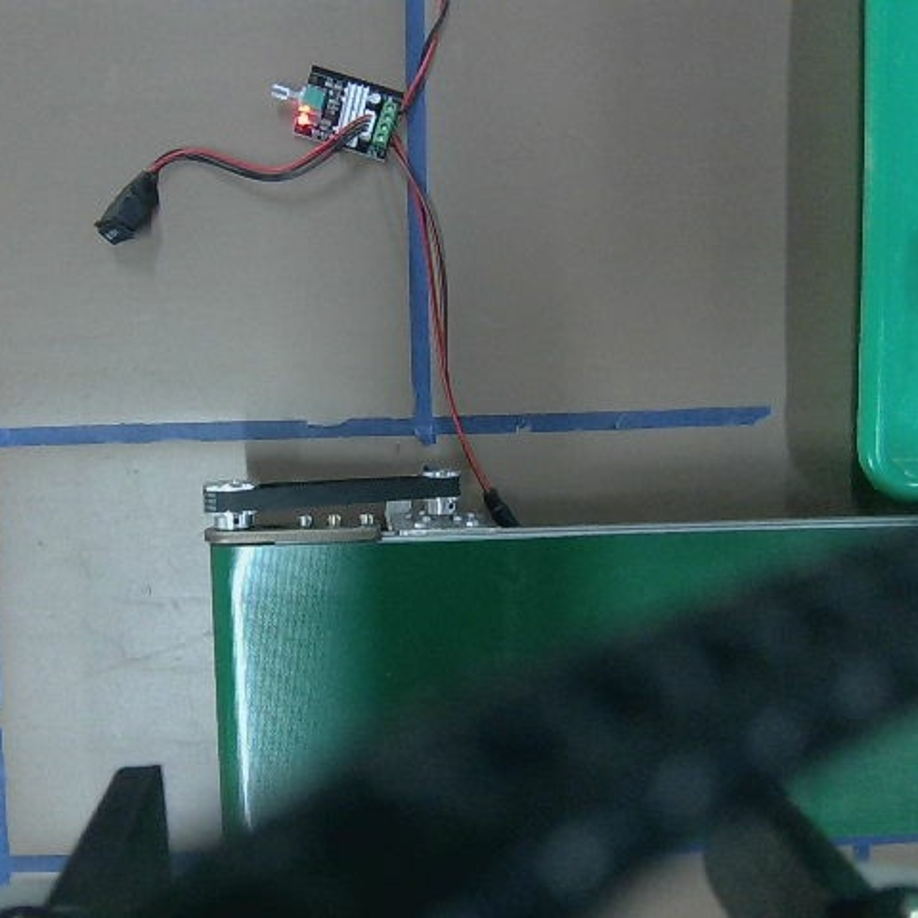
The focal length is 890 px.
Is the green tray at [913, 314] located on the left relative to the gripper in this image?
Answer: Nope
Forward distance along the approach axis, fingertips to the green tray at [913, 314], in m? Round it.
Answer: 0.33m
